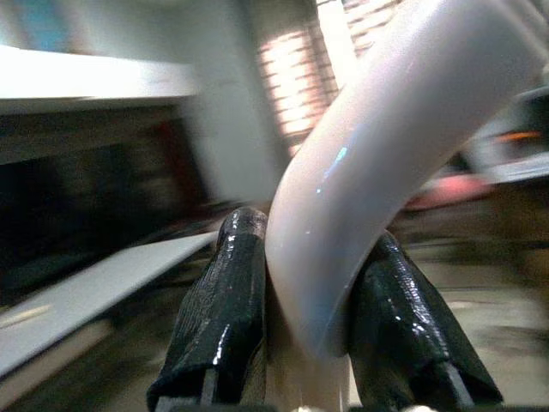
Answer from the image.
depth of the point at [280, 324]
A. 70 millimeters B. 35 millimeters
A
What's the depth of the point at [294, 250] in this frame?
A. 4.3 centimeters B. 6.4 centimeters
B
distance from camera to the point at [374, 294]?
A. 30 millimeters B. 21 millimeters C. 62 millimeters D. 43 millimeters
C
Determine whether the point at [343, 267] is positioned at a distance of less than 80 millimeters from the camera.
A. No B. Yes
B
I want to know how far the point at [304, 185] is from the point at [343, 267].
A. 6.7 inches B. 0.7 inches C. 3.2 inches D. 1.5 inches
B
